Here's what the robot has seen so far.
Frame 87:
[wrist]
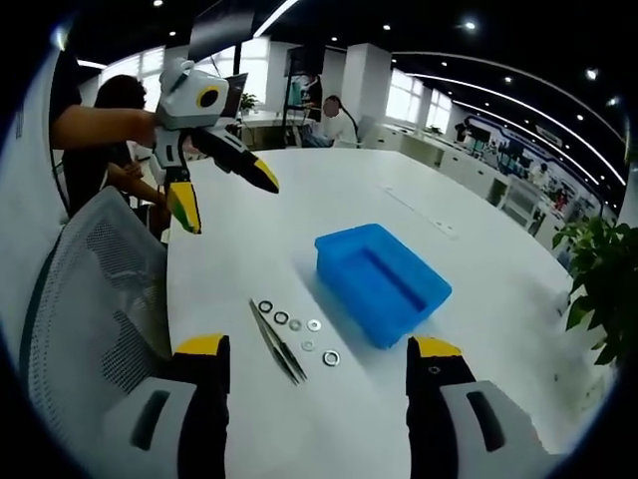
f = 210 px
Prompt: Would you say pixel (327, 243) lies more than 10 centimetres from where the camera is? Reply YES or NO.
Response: YES

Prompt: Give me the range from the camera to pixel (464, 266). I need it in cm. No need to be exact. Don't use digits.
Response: thirty-six centimetres

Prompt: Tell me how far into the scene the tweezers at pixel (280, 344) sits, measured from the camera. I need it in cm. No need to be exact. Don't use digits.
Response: twenty-two centimetres

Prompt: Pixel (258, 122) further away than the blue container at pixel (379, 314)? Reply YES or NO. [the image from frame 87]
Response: YES

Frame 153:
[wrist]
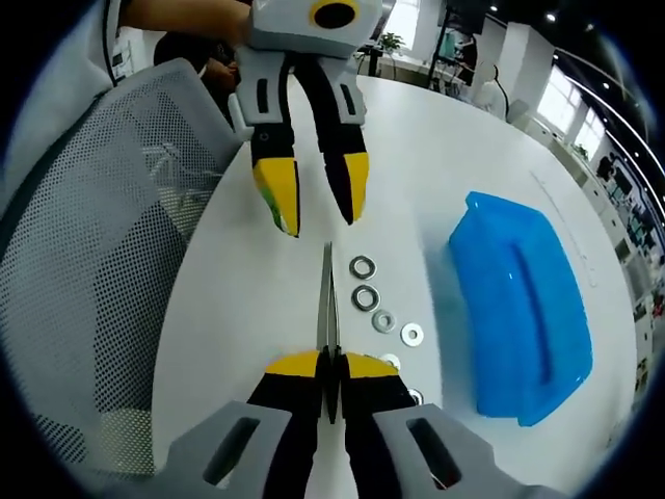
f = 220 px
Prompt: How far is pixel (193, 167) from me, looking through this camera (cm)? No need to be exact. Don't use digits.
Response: twenty-one centimetres

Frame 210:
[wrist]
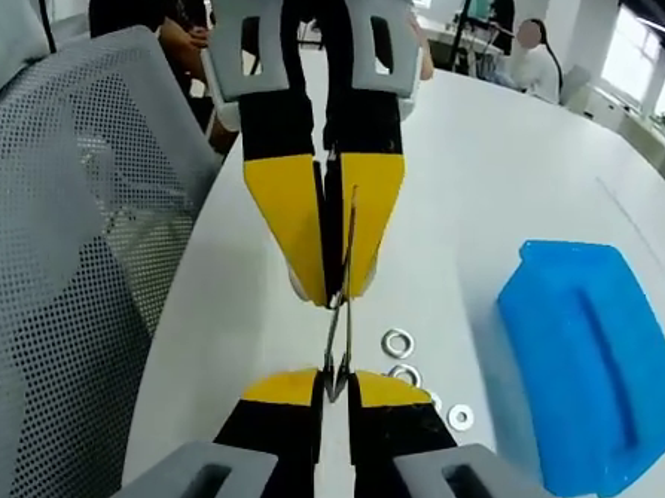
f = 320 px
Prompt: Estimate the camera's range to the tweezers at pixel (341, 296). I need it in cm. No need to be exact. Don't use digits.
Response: ten centimetres

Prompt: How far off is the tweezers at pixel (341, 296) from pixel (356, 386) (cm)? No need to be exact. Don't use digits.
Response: three centimetres

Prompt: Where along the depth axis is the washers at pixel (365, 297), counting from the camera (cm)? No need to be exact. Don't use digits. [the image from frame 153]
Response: fifteen centimetres

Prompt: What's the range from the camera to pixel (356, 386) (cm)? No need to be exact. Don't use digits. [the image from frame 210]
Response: ten centimetres

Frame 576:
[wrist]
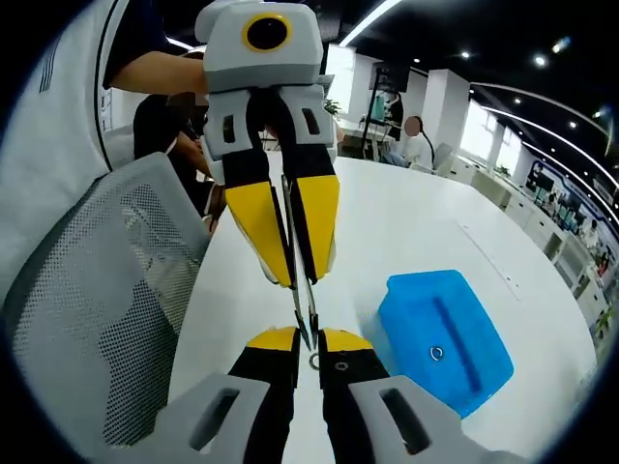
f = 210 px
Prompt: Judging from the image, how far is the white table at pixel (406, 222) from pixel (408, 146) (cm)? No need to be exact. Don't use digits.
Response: two hundred thirteen centimetres

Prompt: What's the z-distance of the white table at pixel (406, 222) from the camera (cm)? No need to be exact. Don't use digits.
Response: forty-one centimetres

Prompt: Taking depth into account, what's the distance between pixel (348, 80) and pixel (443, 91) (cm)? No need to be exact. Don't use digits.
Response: one hundred ninety-seven centimetres

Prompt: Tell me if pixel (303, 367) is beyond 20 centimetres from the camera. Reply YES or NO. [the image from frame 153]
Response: NO

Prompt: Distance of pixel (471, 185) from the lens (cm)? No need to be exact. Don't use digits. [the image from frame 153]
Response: twenty-four centimetres

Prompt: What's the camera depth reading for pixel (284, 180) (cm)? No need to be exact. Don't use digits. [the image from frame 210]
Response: nine centimetres

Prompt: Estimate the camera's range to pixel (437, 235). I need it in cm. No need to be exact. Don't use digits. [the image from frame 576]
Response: thirty-nine centimetres

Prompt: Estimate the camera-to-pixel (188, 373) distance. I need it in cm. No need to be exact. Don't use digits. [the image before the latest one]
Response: fifteen centimetres

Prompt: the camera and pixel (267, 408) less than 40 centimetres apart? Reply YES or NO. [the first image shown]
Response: YES

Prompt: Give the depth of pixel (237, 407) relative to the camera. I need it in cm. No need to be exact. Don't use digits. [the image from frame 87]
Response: fifteen centimetres

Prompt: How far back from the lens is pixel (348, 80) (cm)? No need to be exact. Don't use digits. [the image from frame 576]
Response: three hundred twenty-seven centimetres

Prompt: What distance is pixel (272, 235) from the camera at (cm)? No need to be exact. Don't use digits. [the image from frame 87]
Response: thirty-seven centimetres

